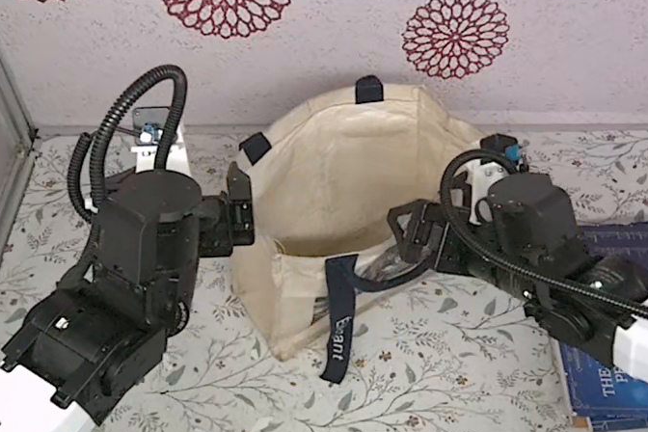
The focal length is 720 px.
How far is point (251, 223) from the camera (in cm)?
65.6
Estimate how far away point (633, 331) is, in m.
0.541
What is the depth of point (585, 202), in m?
1.145
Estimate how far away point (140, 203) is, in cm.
49.0
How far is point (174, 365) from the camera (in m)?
0.955
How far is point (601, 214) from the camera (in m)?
1.129
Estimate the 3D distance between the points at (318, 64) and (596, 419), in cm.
67.6
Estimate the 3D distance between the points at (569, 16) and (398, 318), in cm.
54.1
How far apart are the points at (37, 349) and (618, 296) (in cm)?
43.1
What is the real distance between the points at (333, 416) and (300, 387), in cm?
5.9
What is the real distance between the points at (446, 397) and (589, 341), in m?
0.391
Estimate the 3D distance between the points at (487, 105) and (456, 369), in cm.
51.2
